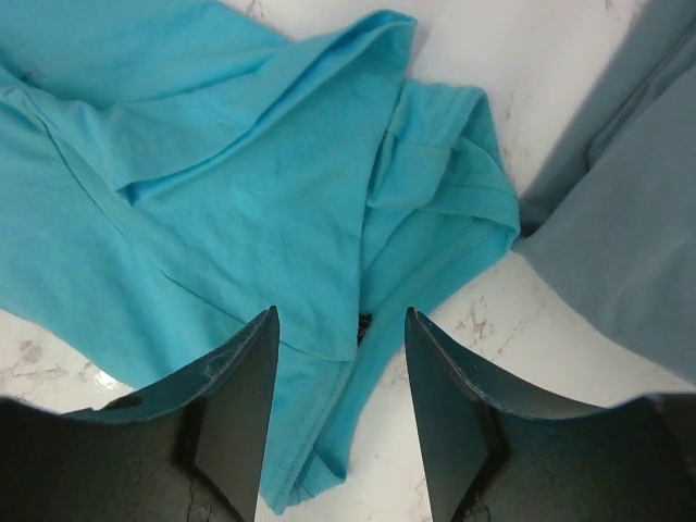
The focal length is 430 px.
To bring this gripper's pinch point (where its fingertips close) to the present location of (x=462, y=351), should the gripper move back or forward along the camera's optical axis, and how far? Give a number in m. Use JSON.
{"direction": "back", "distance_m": 0.046}

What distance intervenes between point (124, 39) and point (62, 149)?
6.2 cm

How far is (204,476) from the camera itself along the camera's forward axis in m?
0.072

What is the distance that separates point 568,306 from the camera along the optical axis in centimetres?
23.3

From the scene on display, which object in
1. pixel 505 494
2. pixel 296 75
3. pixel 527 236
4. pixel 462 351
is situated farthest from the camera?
pixel 527 236

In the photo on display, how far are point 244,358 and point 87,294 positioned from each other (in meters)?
0.163

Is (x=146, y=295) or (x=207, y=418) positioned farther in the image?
(x=146, y=295)

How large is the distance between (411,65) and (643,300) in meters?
0.162

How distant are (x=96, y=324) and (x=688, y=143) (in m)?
0.302

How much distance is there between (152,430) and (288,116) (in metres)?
0.173

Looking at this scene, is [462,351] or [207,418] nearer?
[207,418]

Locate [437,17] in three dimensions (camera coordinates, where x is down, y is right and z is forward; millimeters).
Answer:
(-124, 47, 214)

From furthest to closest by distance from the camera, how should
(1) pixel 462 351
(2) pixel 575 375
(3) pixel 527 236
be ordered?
1. (2) pixel 575 375
2. (3) pixel 527 236
3. (1) pixel 462 351

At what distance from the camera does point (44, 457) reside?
39mm

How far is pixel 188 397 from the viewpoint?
3.01 inches

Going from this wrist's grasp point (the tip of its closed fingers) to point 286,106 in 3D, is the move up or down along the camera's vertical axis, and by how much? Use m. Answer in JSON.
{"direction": "up", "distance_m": 0.089}

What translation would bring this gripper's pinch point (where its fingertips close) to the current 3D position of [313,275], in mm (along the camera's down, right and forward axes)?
(-14, -15, 71)

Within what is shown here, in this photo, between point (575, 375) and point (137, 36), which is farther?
point (575, 375)

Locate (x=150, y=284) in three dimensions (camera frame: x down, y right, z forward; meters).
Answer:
(0.012, -0.101, 0.219)

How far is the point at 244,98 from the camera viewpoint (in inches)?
7.77

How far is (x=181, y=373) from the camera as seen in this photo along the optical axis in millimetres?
91

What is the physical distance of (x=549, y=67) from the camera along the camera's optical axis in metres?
0.218

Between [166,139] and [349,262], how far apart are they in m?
0.104

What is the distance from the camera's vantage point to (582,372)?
0.779 feet

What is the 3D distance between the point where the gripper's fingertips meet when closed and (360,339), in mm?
83

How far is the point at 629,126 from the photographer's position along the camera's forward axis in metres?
0.199

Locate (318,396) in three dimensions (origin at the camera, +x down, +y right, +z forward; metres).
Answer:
(0.069, -0.014, 0.218)
